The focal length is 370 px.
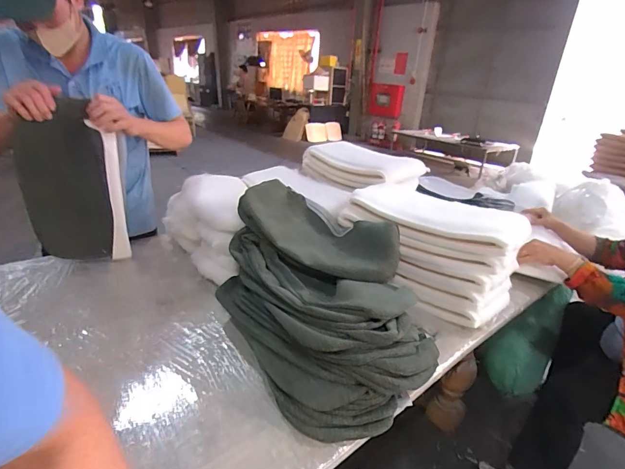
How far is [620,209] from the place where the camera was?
5.716 feet

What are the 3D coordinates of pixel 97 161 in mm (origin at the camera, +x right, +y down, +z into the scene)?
(-571, -193, 995)

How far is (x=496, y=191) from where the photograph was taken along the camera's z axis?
2.030 meters

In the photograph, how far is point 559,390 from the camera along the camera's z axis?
4.241 feet

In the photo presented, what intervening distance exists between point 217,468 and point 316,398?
18.5 centimetres

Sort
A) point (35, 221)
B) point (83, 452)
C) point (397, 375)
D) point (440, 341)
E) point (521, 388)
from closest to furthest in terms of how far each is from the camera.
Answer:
point (83, 452)
point (397, 375)
point (440, 341)
point (35, 221)
point (521, 388)

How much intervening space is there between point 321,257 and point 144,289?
0.519 meters

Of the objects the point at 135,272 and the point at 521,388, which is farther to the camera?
the point at 521,388

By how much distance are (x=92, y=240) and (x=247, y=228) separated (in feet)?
1.725

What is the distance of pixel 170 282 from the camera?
1081mm

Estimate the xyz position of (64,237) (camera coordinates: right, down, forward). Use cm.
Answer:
(-72.8, 1.0, 110.3)

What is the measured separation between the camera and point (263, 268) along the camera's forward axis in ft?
2.762

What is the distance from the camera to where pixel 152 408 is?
0.672 m

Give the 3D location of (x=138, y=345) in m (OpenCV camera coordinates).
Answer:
(-0.379, 0.243, 0.811)

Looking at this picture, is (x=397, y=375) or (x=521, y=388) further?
(x=521, y=388)

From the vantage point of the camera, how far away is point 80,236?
43.47 inches

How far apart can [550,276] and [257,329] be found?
0.948 meters

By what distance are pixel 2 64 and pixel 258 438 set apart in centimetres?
115.5

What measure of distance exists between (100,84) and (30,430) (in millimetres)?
1006

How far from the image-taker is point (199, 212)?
3.499 ft

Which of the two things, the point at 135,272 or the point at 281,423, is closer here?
the point at 281,423

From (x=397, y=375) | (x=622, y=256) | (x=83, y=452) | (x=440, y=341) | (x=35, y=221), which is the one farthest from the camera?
(x=622, y=256)

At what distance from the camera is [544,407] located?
131.0cm
